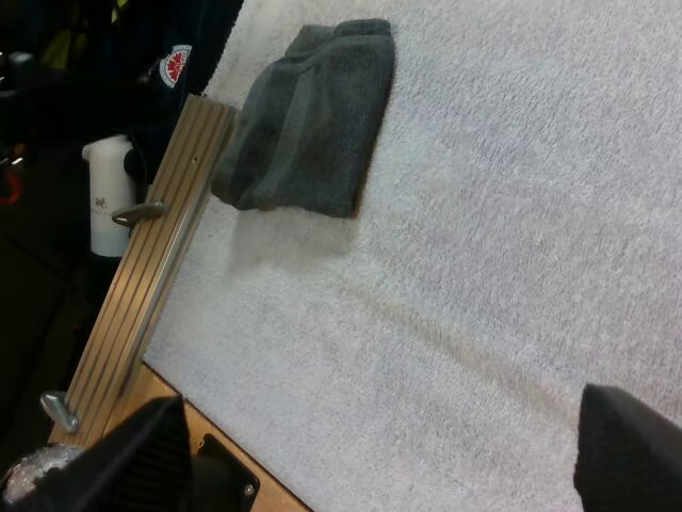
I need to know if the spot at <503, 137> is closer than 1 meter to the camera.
yes

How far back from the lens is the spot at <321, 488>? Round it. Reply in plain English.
0.51 meters.

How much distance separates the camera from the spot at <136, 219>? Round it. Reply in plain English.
The camera is 0.76 meters from the spot at <136, 219>.

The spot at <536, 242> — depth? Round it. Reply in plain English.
Estimated at 0.44 meters.

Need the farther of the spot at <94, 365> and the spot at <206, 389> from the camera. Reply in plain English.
The spot at <94, 365> is farther.

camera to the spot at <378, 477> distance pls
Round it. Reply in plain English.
The depth is 0.48 meters.

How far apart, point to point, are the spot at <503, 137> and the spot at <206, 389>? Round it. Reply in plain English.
Around 0.37 meters.

